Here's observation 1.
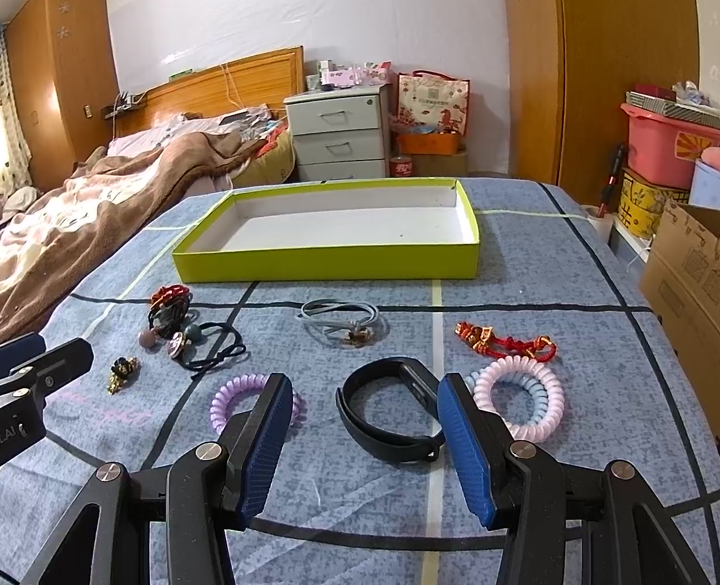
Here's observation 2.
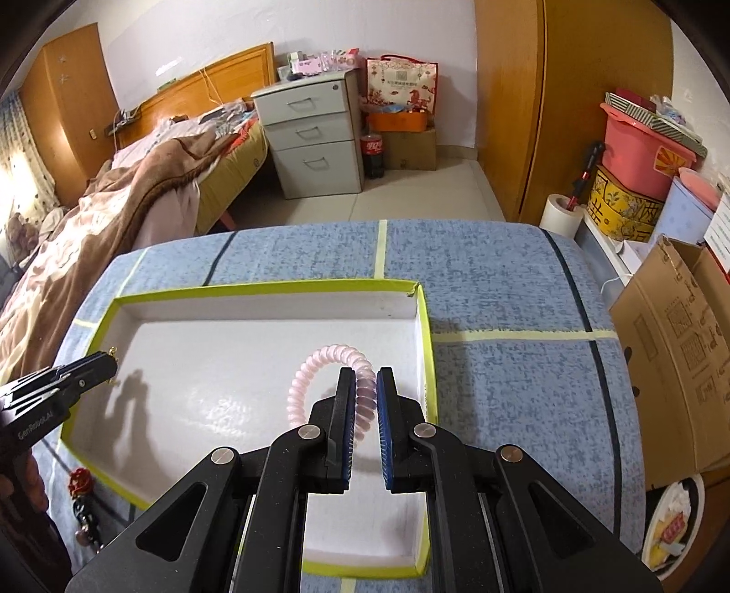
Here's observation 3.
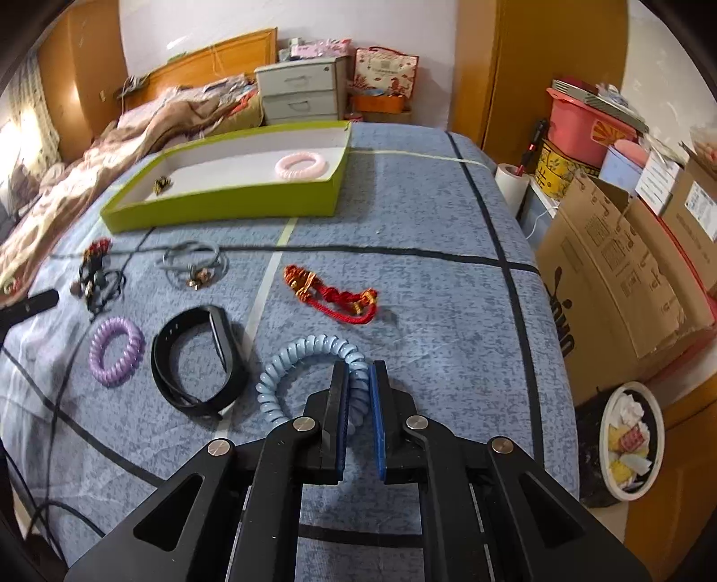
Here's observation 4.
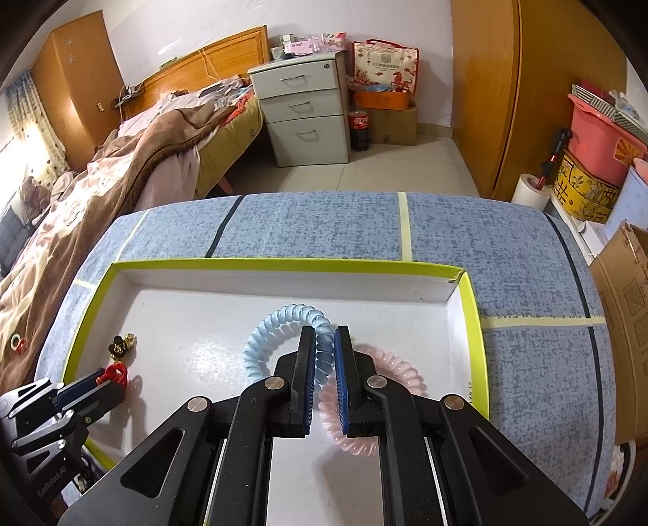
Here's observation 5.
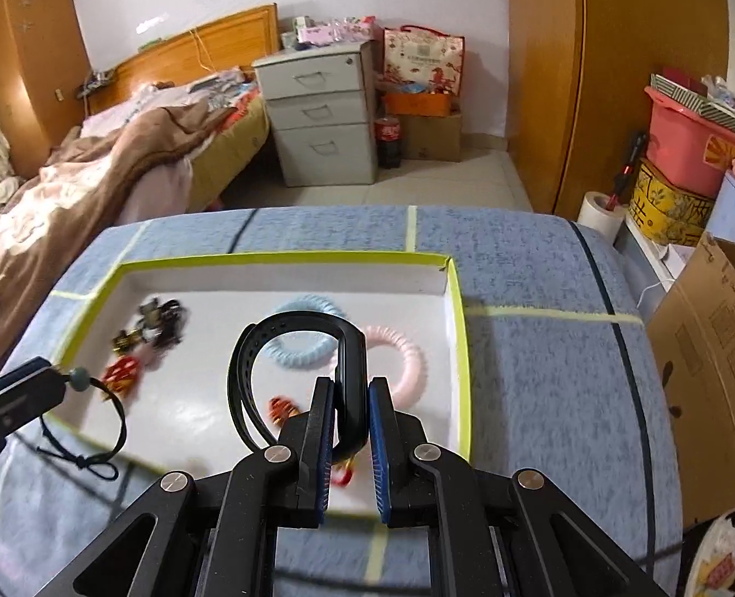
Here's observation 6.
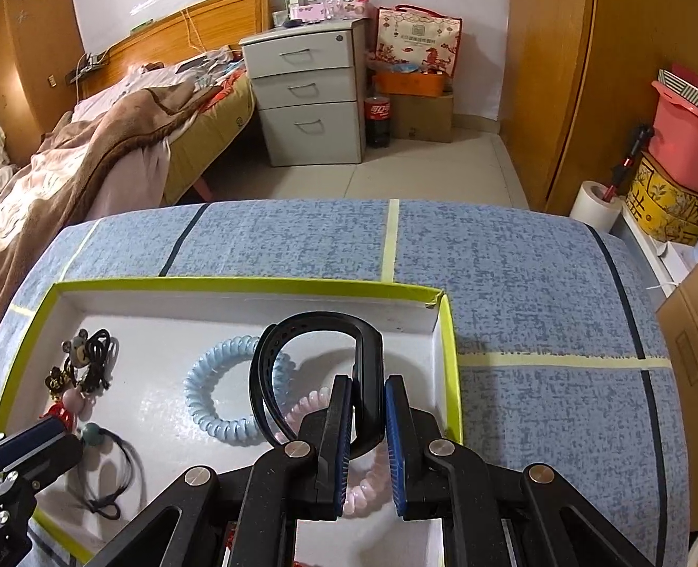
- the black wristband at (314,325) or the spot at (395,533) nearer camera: The spot at (395,533).
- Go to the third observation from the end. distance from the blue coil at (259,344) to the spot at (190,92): 1857 millimetres.
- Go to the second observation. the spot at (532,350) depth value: 151 millimetres.
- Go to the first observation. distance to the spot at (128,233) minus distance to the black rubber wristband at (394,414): 482 millimetres.
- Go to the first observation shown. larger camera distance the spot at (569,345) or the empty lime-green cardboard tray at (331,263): The empty lime-green cardboard tray at (331,263).
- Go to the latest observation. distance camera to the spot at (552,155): 711 millimetres.
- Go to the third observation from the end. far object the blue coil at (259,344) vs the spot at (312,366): The blue coil at (259,344).
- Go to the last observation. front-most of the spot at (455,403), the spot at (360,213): The spot at (455,403).
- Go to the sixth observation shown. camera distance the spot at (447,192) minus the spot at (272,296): 930 millimetres.
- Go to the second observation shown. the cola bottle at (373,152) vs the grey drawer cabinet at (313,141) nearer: The grey drawer cabinet.
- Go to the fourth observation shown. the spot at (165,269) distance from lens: 159 millimetres.
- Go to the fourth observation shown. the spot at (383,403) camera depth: 68 millimetres.
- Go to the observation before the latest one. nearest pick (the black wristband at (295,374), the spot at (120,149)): The black wristband at (295,374).
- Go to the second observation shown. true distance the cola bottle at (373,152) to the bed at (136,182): 1012 millimetres.
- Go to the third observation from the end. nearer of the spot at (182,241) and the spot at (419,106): The spot at (182,241).
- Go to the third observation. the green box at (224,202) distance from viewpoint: 192 millimetres.
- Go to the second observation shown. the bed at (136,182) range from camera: 536 millimetres.
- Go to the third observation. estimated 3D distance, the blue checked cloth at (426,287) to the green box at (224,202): 165 millimetres.
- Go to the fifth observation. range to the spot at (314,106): 1070 millimetres.
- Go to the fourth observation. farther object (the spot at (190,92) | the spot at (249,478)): The spot at (190,92).
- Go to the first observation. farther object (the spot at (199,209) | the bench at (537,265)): The spot at (199,209).
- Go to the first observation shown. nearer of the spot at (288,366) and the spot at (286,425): The spot at (286,425).
